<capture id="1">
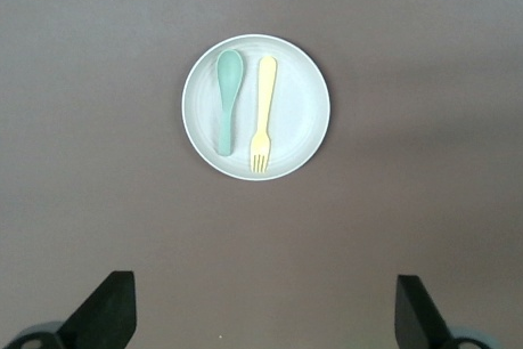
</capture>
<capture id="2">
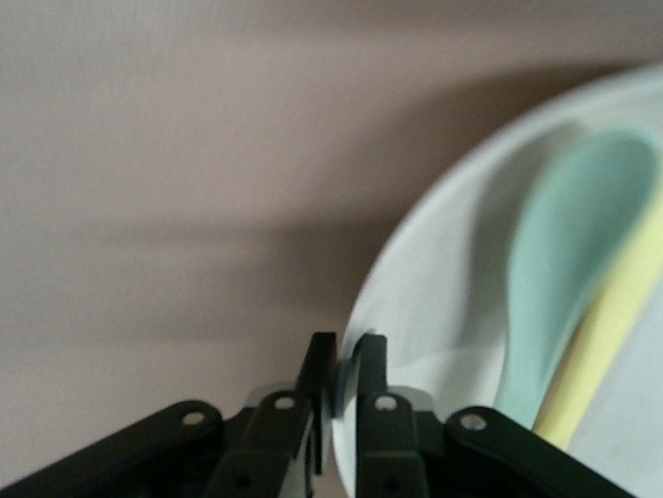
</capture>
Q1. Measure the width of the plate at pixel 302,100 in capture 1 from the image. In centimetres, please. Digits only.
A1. 19.9

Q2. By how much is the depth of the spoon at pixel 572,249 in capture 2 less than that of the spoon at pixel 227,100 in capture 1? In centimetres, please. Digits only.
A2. 43.1

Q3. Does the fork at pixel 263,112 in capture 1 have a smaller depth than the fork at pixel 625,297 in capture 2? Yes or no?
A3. no

